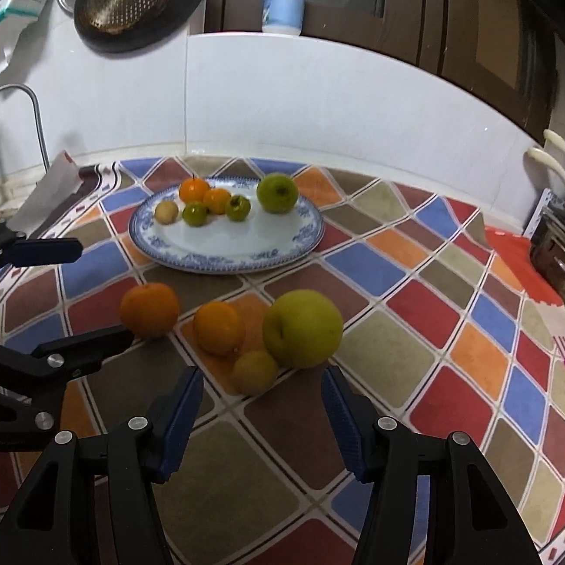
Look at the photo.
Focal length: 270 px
### If the picture were mirrored vertically, on which side of the green apple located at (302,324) would the small brownish-yellow fruit located at (167,211) show up, left or right?
Left

### If the robot exchanged the positions of the small brownish-yellow fruit located at (167,211) and the green apple, would the small brownish-yellow fruit located at (167,211) appear on the right or left of the green apple?
Right

### Starting at the camera, which would the arm touch after the shorter straight move, the green apple or the small brownish-yellow fruit located at (167,211)?
The green apple

